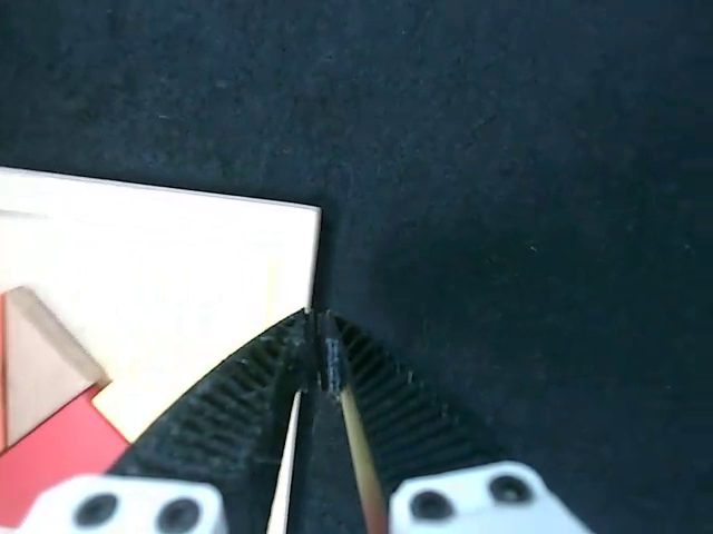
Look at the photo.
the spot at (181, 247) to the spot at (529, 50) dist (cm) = 11
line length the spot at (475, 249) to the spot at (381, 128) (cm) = 4
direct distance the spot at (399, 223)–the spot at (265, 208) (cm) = 4
